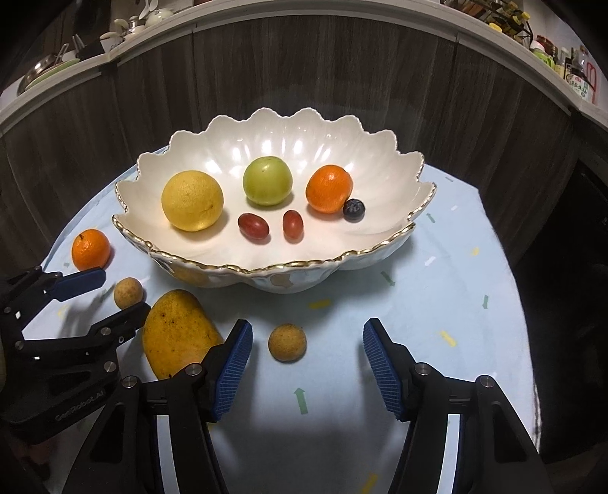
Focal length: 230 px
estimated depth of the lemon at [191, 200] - 16.0cm
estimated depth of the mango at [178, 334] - 10.6cm
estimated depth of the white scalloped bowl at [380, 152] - 23.1cm
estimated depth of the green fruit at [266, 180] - 19.7cm
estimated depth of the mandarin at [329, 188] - 19.0cm
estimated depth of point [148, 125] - 52.0cm
